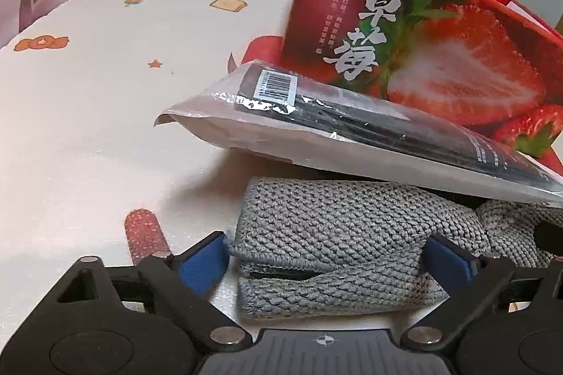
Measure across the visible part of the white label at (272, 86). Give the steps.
Physical size ≈ 1.8 cm
Edge pixels: (256, 83), (295, 91)
Apparent size = √((295 − 256)² + (91 − 83)²) = 40 px
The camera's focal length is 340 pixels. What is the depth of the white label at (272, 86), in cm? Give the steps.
Depth = focal length × physical size / apparent size = 340 × 1.8 / 40 = 15.3 cm
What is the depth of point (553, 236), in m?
0.166
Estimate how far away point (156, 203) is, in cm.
16.3
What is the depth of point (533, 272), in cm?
8.2
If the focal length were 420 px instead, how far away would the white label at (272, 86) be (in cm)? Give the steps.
Depth = focal length × physical size / apparent size = 420 × 1.8 / 40 = 18.9 cm
